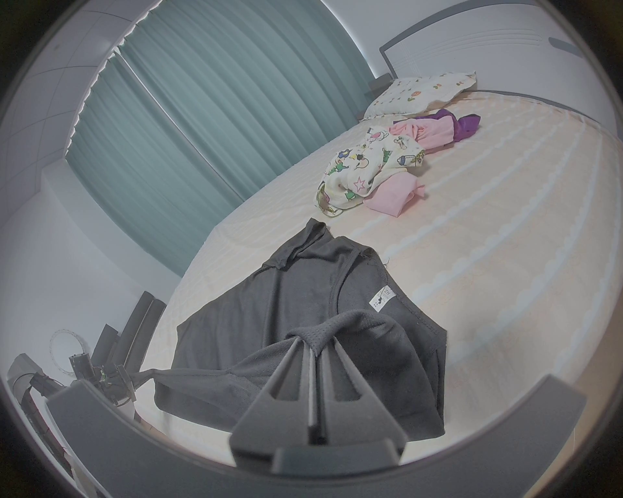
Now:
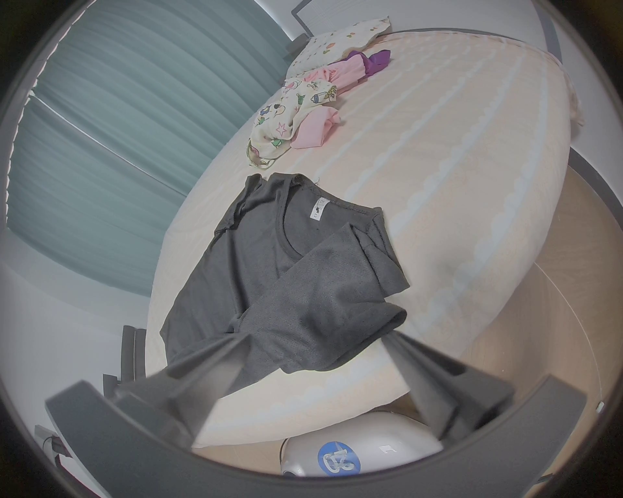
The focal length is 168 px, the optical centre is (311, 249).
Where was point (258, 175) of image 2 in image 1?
[323, 224]
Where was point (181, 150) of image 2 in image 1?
[251, 158]
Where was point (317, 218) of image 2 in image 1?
[377, 309]
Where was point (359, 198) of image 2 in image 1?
[427, 305]
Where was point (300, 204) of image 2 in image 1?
[361, 281]
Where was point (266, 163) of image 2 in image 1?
[333, 211]
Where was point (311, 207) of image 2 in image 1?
[373, 292]
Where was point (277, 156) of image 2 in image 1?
[346, 207]
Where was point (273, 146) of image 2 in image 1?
[346, 198]
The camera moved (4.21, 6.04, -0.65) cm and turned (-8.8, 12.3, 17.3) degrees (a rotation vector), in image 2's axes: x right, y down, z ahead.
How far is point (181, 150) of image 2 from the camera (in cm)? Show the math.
Same point in image 1: (251, 158)
Lens distortion: too large to triangulate
Depth ≈ 109.4 cm
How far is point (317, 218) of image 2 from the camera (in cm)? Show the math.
Same point in image 1: (377, 309)
Lens distortion: small
Without the rotation = (377, 309) rotated by (8.8, -12.3, -17.3) degrees = (347, 264)
Shift in y = 264 - 218 = 46 px
Pixels from centre = 264 - 249 = 15 px
Depth = (focal length * move down - pixels from centre * move ahead) / shift = (168 * 6.04 - 15 * (-0.65)) / 46 = (1014.72 - (-9.75)) / 46 = 1024.47 / 46 = 22.3 cm
